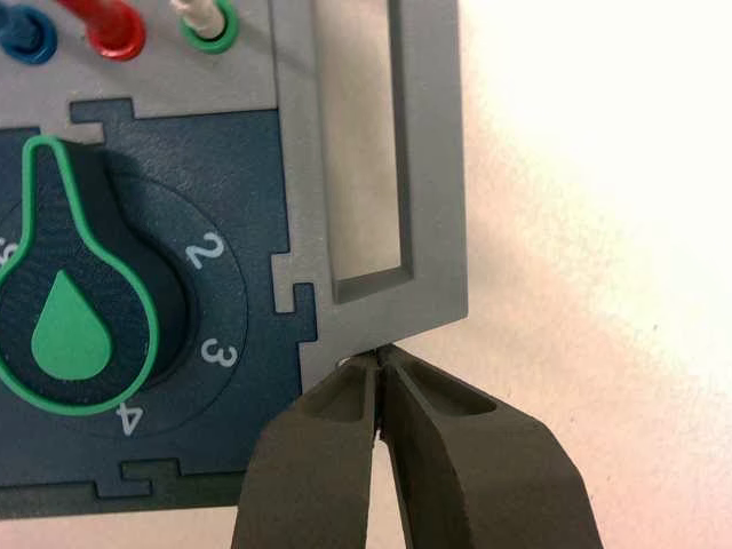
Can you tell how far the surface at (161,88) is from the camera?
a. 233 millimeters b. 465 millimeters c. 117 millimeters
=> c
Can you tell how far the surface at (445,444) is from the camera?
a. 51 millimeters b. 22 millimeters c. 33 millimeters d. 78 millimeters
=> d
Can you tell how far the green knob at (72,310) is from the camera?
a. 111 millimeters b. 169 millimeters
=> a
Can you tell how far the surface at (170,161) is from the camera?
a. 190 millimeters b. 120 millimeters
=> b
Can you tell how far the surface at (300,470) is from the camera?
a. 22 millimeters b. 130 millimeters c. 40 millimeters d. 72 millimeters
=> d
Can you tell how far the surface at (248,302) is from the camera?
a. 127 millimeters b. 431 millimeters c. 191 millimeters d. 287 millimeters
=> a
